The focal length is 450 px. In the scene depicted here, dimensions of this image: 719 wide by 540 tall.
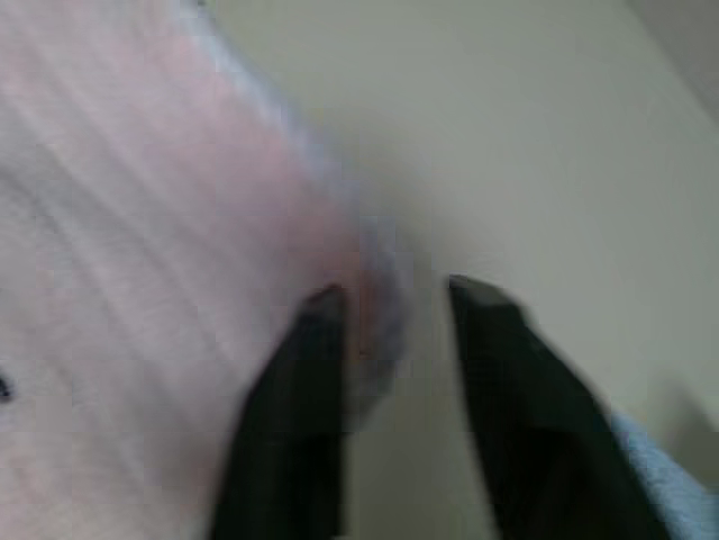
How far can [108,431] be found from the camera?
3.04 inches

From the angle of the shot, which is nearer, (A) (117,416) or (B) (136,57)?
(A) (117,416)

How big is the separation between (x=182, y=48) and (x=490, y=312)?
0.343ft

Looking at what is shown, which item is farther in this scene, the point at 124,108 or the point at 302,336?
the point at 124,108

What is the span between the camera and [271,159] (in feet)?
0.377

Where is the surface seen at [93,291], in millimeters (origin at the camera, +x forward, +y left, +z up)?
(86, 51, -4)

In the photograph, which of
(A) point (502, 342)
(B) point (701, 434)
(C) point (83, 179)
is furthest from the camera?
(B) point (701, 434)

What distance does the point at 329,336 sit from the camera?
76 mm

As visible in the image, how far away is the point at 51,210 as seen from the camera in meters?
0.093

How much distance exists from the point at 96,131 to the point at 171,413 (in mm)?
74

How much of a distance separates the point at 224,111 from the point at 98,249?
4.9 centimetres

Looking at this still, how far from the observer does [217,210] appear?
0.110 metres

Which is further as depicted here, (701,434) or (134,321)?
(701,434)

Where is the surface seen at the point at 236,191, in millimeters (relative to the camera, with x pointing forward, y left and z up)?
(112, 30, 20)

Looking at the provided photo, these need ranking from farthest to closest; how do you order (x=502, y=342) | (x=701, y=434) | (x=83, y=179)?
1. (x=701, y=434)
2. (x=83, y=179)
3. (x=502, y=342)

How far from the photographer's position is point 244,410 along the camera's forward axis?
0.218ft

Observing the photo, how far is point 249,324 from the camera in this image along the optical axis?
96 millimetres

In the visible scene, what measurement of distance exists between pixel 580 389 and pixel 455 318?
2.9 cm

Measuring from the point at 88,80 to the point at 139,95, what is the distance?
0.013 m

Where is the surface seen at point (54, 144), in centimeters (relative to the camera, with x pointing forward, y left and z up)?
(10.3, 7.1, 3.0)

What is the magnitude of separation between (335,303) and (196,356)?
0.031 metres

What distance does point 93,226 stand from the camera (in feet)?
0.313

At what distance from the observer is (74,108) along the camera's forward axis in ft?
0.360
